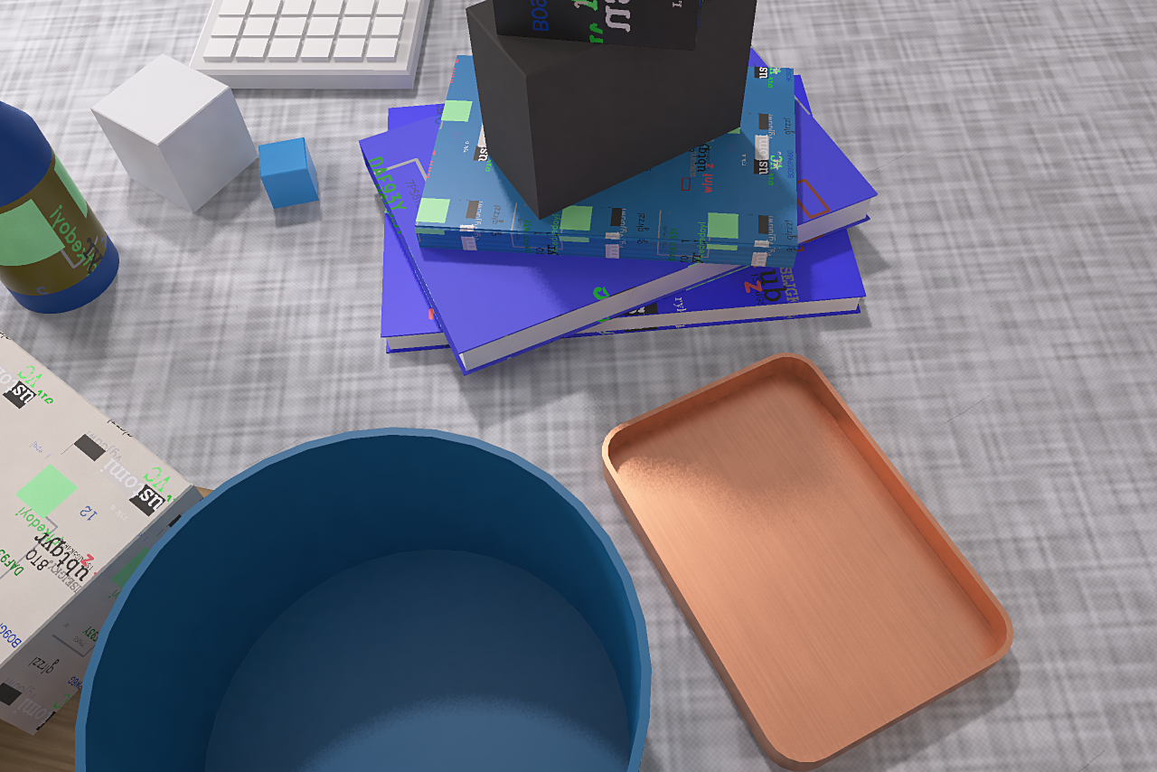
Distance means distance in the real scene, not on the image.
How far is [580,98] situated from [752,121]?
0.371ft

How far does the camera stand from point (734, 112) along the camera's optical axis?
0.48m

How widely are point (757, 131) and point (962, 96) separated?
6.04 inches

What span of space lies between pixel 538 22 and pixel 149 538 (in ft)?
0.82

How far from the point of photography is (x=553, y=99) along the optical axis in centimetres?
40.7

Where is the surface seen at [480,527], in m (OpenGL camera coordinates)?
(-0.038, -0.055, -0.393)

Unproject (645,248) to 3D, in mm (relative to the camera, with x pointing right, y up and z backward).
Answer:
(31, 63, -456)

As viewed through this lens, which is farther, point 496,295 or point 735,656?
point 496,295

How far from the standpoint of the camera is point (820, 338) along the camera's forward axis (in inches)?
18.72

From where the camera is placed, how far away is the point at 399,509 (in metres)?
0.39

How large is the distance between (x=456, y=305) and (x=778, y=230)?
14.9 cm

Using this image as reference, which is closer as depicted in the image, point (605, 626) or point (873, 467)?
point (605, 626)

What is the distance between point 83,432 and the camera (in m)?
0.40

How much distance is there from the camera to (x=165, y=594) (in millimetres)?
333

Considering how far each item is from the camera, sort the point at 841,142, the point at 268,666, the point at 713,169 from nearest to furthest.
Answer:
the point at 268,666 → the point at 713,169 → the point at 841,142

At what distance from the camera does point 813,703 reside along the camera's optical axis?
1.249ft

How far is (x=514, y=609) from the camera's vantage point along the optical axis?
40.2 cm
